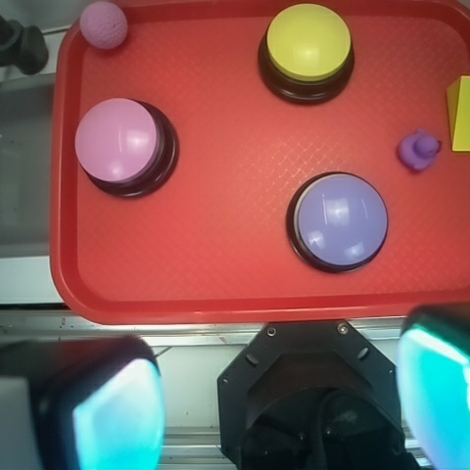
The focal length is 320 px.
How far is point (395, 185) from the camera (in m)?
0.29
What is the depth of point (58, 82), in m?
0.28
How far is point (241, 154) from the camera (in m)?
0.29
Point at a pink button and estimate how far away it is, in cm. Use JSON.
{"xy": [120, 142], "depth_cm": 25.4}
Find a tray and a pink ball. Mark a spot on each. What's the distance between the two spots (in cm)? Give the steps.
Tray: at (231, 284), depth ≈ 28.6 cm
Pink ball: at (104, 23), depth ≈ 26.0 cm
Gap in the image plane ≈ 25.1 cm
Depth gap = 28.6 − 26.0 = 2.6 cm
Straight-line distance = √(gap in the image plane² + depth gap²) = √(25.1² + 2.6²) = 25.2 cm
